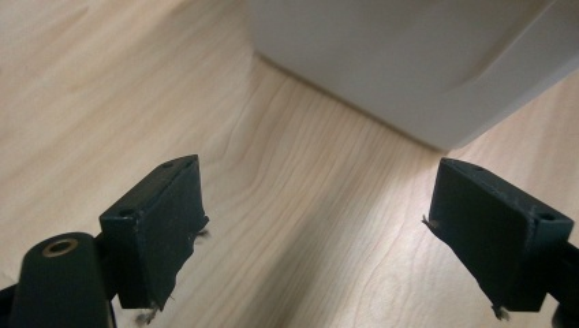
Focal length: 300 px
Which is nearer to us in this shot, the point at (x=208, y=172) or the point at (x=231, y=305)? point at (x=231, y=305)
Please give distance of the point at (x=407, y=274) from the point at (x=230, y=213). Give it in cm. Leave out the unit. 10.3
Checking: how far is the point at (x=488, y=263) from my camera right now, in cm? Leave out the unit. 7.6
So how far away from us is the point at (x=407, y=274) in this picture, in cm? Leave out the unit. 15.9
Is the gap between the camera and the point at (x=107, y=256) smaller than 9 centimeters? Yes.
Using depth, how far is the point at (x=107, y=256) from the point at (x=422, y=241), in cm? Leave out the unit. 15.6
